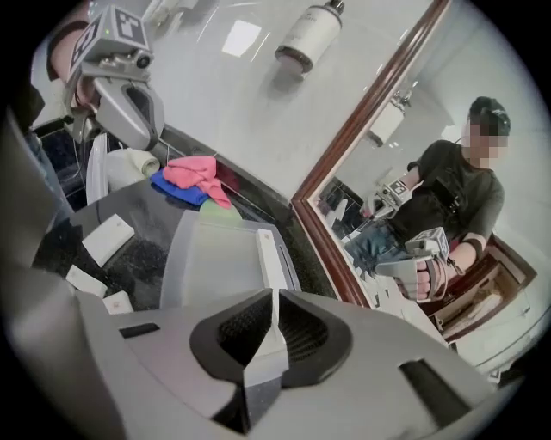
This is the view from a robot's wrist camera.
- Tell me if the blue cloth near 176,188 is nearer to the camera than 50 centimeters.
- Yep.
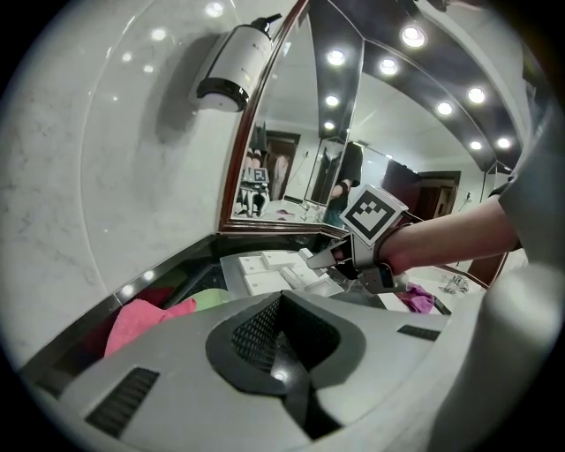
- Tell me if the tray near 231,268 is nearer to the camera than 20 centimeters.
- Nope.
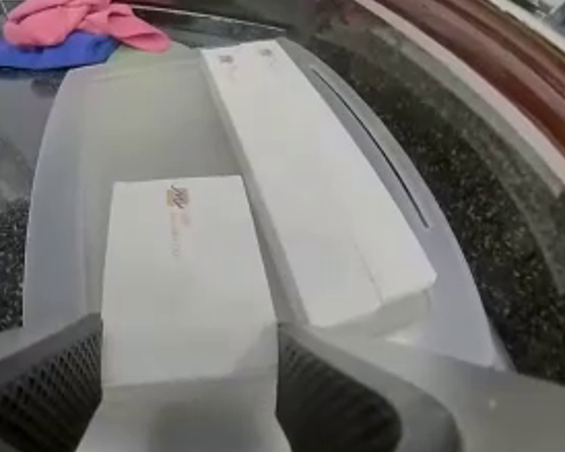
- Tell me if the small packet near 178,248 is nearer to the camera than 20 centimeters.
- Yep.
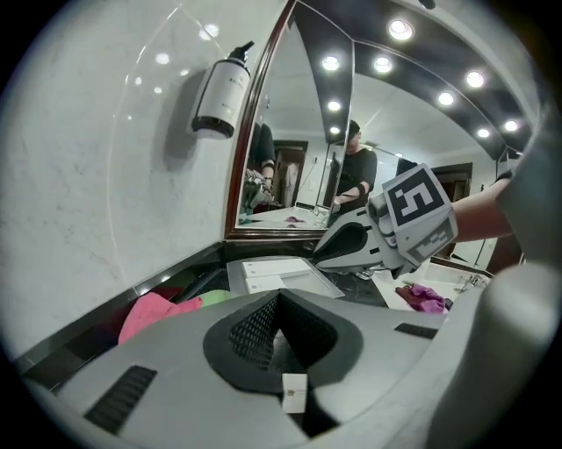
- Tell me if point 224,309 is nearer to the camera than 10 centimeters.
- Yep.
